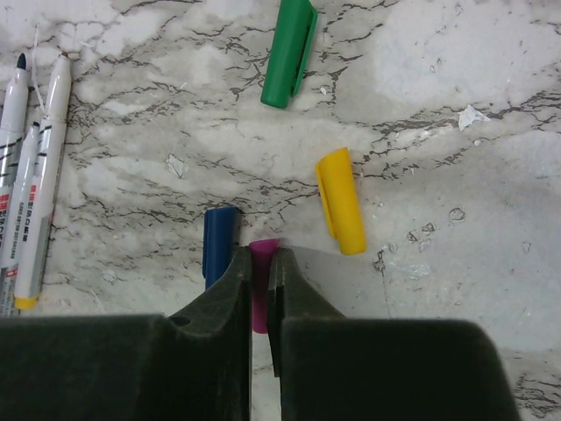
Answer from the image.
Between point x=320, y=312 and the blue cap at pixel x=220, y=241, the object deeper in the scene is the blue cap at pixel x=220, y=241.
The yellow cap at pixel x=339, y=200 lies at roughly 13 centimetres from the camera.
The range from the camera to the green cap at pixel x=289, y=52 is 13 centimetres.
Point x=30, y=44 sits 16 centimetres from the camera.
